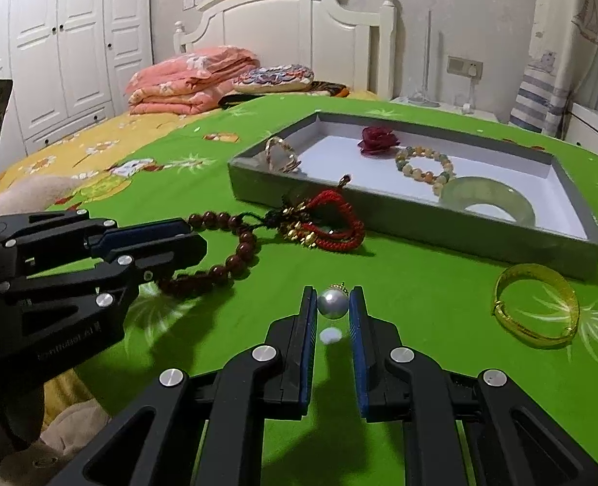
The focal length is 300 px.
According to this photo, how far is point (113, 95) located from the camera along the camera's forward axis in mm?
1809

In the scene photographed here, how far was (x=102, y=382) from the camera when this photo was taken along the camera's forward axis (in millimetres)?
120

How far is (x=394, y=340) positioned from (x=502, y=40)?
1.523m

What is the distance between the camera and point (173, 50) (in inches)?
72.06

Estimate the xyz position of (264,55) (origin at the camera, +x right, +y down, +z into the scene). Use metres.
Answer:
(-0.230, -1.087, 1.498)

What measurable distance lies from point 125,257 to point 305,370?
9.6cm

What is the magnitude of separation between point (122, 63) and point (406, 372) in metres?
2.634

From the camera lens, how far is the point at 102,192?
0.974ft

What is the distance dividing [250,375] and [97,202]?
306mm

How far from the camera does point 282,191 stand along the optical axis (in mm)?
219

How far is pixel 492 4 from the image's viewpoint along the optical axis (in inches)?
31.74

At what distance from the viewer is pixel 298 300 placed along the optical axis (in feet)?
0.529

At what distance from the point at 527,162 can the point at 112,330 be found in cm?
37.2

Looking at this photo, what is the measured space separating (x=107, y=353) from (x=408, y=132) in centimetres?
34.0

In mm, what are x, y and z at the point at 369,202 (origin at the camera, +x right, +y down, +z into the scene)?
(45, -25, 186)

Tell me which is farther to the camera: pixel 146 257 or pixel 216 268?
pixel 216 268

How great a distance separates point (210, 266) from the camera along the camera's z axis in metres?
0.188

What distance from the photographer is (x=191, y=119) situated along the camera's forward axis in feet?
4.020

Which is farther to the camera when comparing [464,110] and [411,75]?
[411,75]

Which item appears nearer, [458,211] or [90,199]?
[458,211]

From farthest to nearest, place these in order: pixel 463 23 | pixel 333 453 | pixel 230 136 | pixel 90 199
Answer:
pixel 463 23
pixel 230 136
pixel 90 199
pixel 333 453

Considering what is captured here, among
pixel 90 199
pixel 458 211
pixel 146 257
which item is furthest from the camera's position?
pixel 90 199

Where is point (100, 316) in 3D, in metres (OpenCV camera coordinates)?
(-0.073, 0.027, 0.089)
